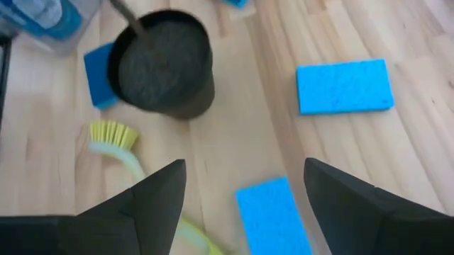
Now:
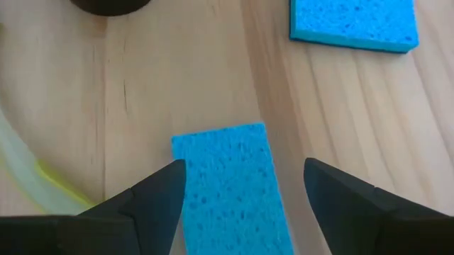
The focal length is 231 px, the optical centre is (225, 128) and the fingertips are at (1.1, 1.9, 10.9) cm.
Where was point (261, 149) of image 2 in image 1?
[286, 192]
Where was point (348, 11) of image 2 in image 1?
[337, 90]
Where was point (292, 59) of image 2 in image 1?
[303, 128]
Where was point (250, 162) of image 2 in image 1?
[280, 201]
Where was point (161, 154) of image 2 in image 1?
[230, 200]
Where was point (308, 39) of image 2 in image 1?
[312, 113]
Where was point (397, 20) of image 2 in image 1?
[375, 89]
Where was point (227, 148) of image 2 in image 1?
[265, 194]
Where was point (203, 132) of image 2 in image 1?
[251, 186]
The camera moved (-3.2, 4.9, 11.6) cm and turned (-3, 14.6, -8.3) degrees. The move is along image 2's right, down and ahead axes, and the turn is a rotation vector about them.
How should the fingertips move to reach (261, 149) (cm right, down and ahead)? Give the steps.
Same point in image 1: (286, 192)
Lens distortion: small
With the camera's turn undone = (286, 192) rotated by (3, -14.6, 8.3) degrees = (217, 181)
Shift in x = 217 - 261 = -44 px
Pixels from centre = 217 - 225 = -8 px
Depth = (focal length * move right - pixels from centre * move ahead) / shift = (231 * (-3.2) - (-8) * 11.6) / (-44) = (-739.2 - (-92.8)) / (-44) = -646.4 / (-44) = 14.7 cm
Right of the camera = (x - centre x) * depth / focal length = (261 - 225) * 14.7 / 231 = 2.3 cm
Down from the camera = (y - centre y) * depth / focal length = (149 - 128) * 14.7 / 231 = 1.3 cm
Offset = (right, down, depth) - fingertips = (2.3, 1.3, 14.7) - (1.1, 1.9, 10.9) = (1.2, -0.6, 3.8) cm
Between the fingers? no
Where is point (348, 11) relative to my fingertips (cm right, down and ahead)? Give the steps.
Same point in image 1: (337, 90)
Lens distortion: small
With the camera's turn undone = (337, 90) rotated by (3, -14.6, 8.3) degrees = (276, 93)
Shift in y = 93 - 11 = 82 px
Pixels from centre = 93 - 128 = -35 px
Depth = (focal length * move down - pixels from centre * move ahead) / shift = (231 * 4.9 - (-35) * 11.6) / 82 = (1131.9 - (-406)) / 82 = 1537.9 / 82 = 18.8 cm
Right of the camera ~ 10.2 cm
Down from the camera ~ -9.7 cm
Offset = (right, down, depth) - fingertips = (10.2, -9.7, 18.8) - (1.1, 1.9, 10.9) = (9.1, -11.6, 7.9) cm
Between the fingers? no
